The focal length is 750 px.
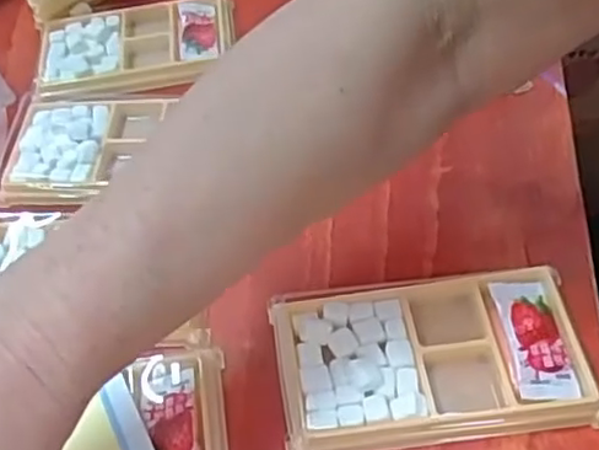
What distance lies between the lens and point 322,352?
352mm

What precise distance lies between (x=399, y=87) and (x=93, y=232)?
0.125m

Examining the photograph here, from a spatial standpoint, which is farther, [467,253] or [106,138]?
[106,138]

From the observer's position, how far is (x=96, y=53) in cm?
49.1

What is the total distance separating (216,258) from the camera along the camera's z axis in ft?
0.879

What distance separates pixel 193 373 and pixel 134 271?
4.45 inches

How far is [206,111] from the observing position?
10.59 inches

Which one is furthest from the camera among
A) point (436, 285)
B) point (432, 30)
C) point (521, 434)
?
point (436, 285)

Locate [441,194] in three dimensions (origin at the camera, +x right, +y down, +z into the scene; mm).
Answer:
(76, -16, 414)

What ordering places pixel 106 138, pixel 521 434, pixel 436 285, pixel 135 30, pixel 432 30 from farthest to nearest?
pixel 135 30
pixel 106 138
pixel 436 285
pixel 521 434
pixel 432 30

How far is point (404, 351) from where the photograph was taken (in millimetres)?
346

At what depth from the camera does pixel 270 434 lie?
34.3cm

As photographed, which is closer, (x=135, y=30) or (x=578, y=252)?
(x=578, y=252)

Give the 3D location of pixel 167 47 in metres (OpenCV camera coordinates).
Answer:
(-0.090, -0.121, 0.502)

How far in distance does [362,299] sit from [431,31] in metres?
0.136

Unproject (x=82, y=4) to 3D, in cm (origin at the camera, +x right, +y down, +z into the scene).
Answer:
(-15.7, -16.0, 52.7)

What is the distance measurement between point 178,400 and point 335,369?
0.073 metres

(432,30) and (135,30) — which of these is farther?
(135,30)

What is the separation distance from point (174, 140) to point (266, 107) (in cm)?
3.6

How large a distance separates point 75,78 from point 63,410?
29.2cm

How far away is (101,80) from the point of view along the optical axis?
47.6 cm

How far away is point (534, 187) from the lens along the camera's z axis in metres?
0.414

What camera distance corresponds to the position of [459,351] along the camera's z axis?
349 millimetres
